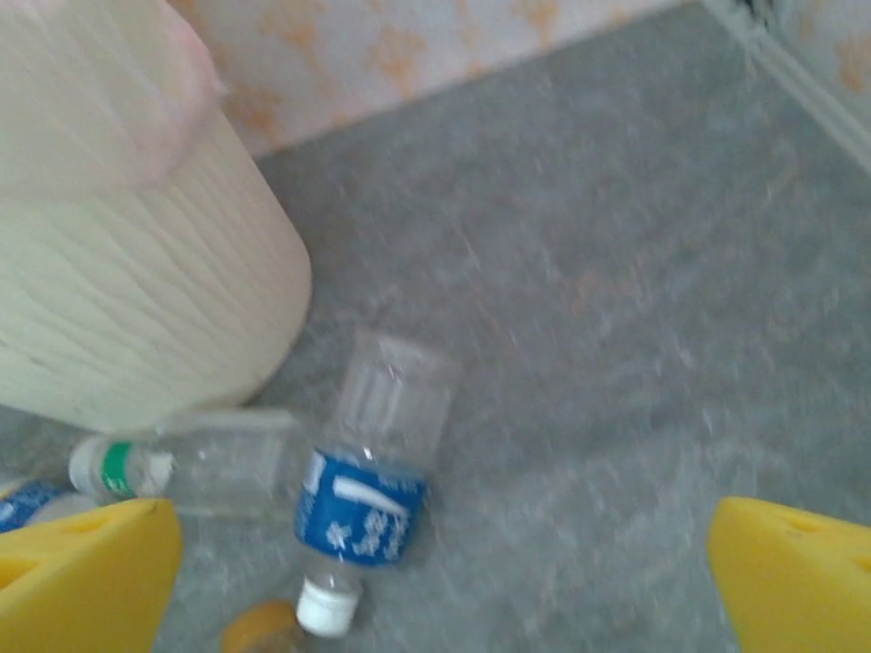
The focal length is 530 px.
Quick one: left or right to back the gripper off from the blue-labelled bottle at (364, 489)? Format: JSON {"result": "right"}
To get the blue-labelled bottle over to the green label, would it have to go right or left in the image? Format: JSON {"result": "left"}
